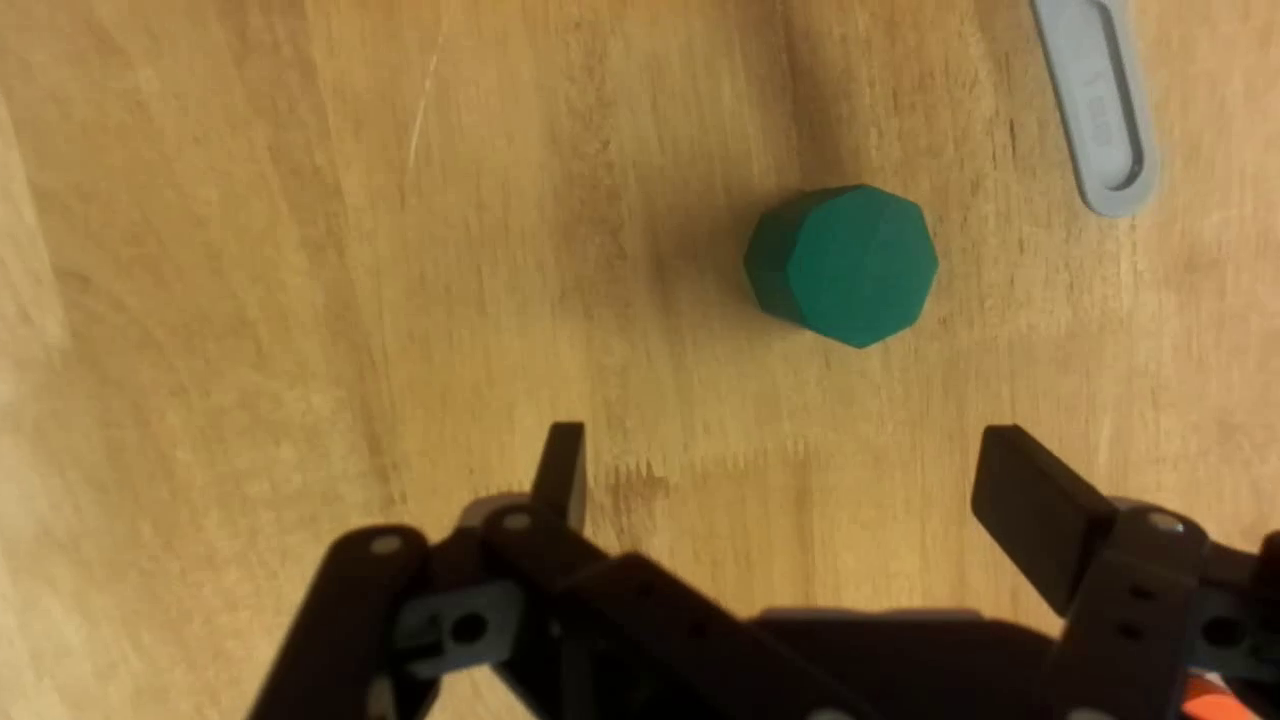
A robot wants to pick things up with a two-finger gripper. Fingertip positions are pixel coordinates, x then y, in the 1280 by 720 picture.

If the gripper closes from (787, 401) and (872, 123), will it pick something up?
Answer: Yes

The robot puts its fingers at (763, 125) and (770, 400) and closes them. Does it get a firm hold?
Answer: Yes

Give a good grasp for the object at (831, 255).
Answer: [[803, 368], [832, 157]]

